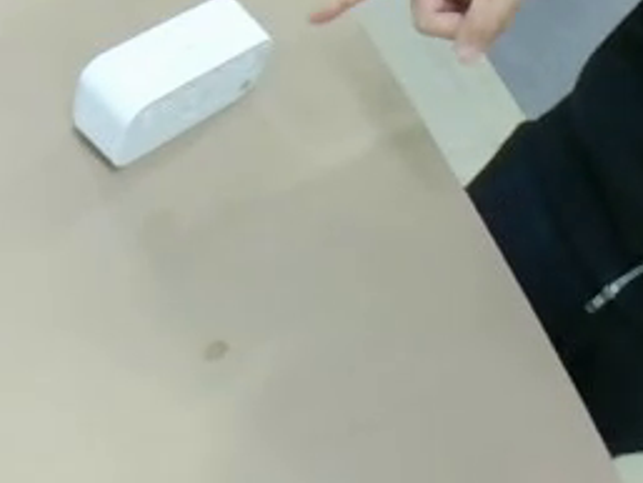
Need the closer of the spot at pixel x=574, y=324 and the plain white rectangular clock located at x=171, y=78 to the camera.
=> the plain white rectangular clock located at x=171, y=78
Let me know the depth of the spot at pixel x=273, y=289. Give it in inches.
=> 23.2 inches
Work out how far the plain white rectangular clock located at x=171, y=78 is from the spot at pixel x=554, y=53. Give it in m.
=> 1.907 meters
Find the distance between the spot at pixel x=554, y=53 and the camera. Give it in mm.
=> 2292 millimeters
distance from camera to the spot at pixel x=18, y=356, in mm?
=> 506 millimeters
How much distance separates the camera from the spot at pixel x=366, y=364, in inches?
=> 22.9 inches
